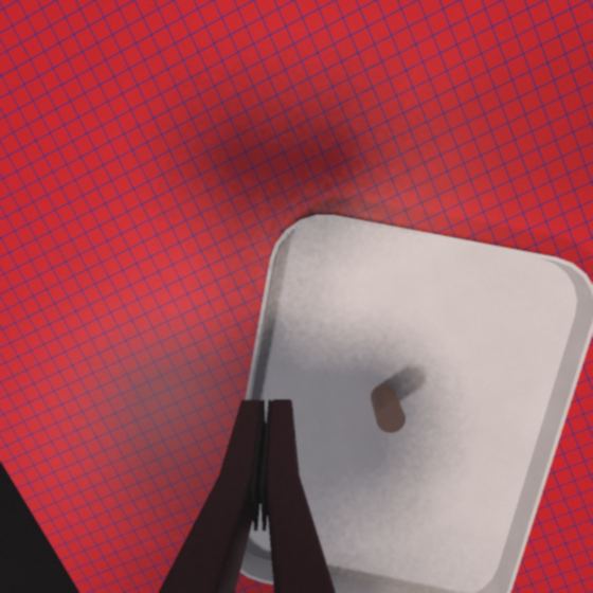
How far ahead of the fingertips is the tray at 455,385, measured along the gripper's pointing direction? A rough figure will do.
12 centimeters

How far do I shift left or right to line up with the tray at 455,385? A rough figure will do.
right: 10 centimeters

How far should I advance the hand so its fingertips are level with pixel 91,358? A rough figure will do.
14 centimeters

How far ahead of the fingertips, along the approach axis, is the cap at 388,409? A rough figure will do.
9 centimeters

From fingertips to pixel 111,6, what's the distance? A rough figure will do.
25 centimeters

